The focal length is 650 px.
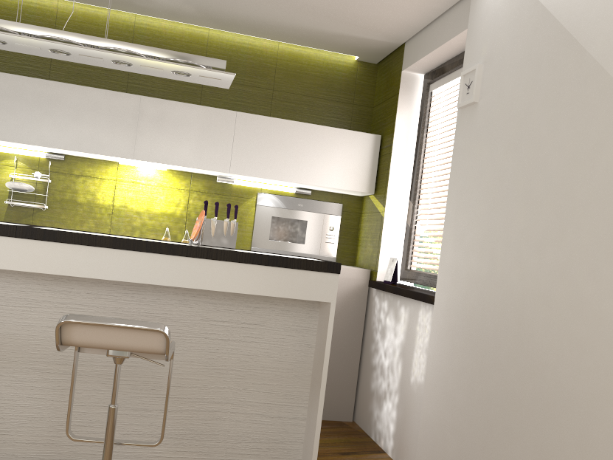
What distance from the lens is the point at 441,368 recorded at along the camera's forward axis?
311cm

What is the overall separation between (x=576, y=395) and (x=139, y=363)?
6.55 feet

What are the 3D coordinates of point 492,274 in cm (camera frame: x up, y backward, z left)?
(-19, -276, -79)

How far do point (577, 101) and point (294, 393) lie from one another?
76.0 inches

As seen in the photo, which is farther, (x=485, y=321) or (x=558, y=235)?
(x=485, y=321)

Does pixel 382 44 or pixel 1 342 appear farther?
pixel 382 44

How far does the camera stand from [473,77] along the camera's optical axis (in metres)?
3.14

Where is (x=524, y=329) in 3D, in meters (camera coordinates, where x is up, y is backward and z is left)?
(-0.38, -2.46, -0.83)

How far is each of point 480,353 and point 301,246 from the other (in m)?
2.38

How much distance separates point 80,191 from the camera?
4640 millimetres

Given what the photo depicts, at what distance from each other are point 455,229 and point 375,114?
6.79 ft

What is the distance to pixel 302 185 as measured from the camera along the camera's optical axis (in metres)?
4.78

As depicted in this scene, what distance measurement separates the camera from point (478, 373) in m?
2.76

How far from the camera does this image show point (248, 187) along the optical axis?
4.90 meters

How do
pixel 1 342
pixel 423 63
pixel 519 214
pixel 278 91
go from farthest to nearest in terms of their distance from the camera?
1. pixel 278 91
2. pixel 423 63
3. pixel 1 342
4. pixel 519 214

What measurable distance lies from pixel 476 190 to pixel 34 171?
122 inches

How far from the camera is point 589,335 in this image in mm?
2094

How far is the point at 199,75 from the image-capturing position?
3.34 meters

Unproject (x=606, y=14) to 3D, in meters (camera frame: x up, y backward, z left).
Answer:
(0.73, -2.23, -1.02)

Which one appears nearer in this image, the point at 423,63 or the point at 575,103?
the point at 575,103

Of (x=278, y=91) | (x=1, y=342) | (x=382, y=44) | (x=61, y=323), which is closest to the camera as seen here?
(x=61, y=323)

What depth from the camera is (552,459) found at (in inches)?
86.3

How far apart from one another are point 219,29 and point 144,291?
7.75ft
